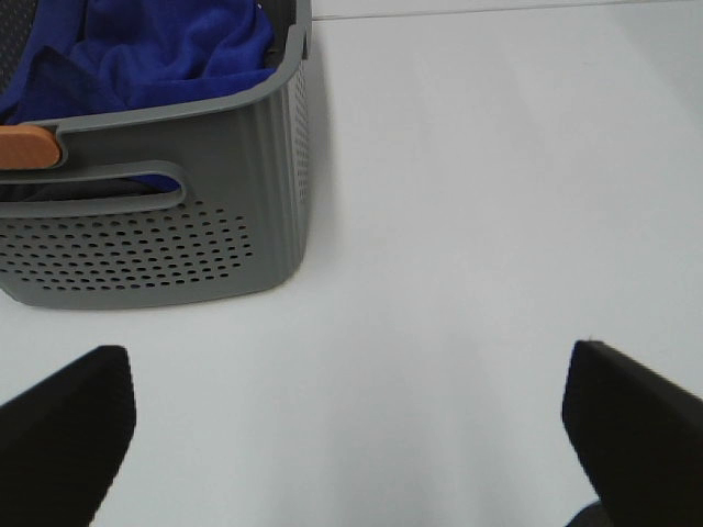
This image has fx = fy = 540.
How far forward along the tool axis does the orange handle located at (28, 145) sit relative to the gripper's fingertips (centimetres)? Roughly 16.1 centimetres.
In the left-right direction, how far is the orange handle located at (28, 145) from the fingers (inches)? Looks like 6.0 inches to the left.
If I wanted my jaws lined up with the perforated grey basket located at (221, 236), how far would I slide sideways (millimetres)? 80 millimetres to the left.
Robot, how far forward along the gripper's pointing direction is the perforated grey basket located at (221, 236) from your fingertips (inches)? Roughly 9.1 inches ahead of the tips.
